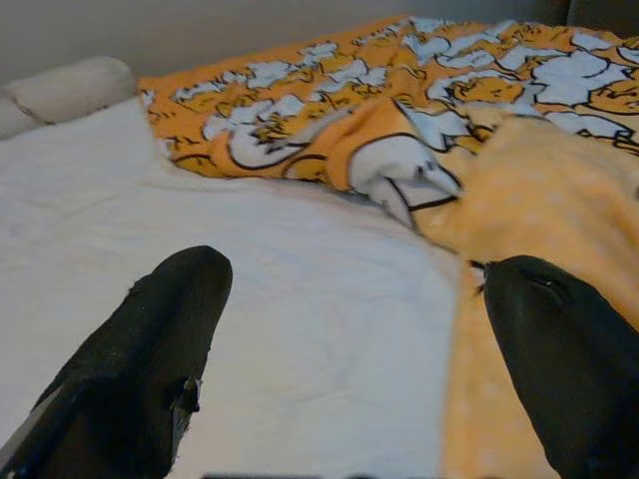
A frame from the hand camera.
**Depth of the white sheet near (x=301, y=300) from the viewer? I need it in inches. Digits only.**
15.0

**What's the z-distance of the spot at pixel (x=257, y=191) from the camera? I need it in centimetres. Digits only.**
55.2

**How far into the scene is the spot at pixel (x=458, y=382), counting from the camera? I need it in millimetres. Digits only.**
284

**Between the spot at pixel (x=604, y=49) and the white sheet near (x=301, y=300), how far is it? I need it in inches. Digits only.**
28.8

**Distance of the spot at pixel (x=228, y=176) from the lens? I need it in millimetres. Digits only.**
599

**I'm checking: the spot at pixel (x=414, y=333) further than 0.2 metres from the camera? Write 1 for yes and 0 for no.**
1

